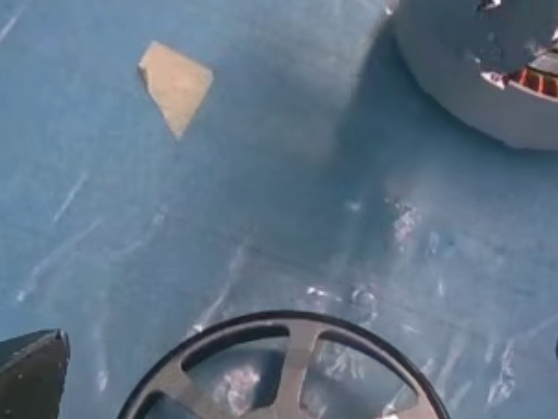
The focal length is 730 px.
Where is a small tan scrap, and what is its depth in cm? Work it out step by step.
Position in the image: (176, 87)
Edge pixels: (140, 73), (200, 106)
Apparent size = √((200 − 140)² + (106 − 73)²) = 68 px
Physical size ≈ 2.3 cm
Distance from the camera = focal length × physical size / apparent size = 730 × 2.3 / 68 = 24.7 cm
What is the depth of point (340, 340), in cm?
19.8
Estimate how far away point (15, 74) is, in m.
0.23
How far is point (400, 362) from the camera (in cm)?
19.2
